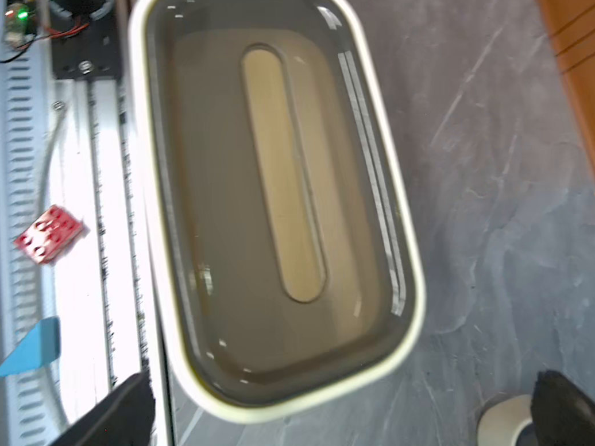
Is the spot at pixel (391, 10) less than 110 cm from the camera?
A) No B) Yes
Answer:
B)
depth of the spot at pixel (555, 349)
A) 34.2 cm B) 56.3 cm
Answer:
B)
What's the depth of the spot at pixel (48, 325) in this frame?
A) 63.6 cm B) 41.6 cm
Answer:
B)
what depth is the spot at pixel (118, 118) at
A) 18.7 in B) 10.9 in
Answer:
A)
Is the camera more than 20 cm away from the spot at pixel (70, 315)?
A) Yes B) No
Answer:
A)
